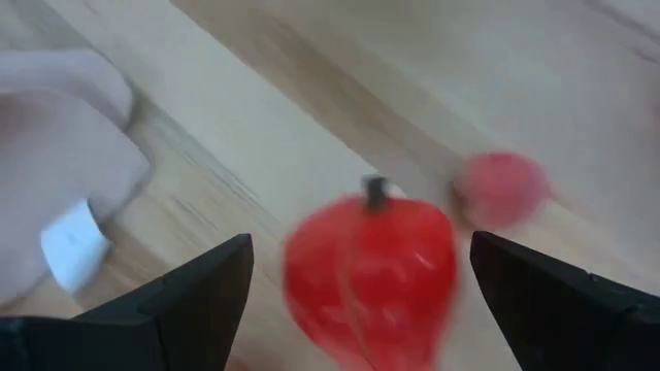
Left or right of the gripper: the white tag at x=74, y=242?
For alignment with the white tag at x=74, y=242, the direction of travel is left.
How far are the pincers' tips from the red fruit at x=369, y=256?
Measured from the fingertips, the red fruit at x=369, y=256 is 0.020 m away.
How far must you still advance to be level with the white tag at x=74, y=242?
The remaining forward travel before the fingers are even with the white tag at x=74, y=242 is 0.027 m.
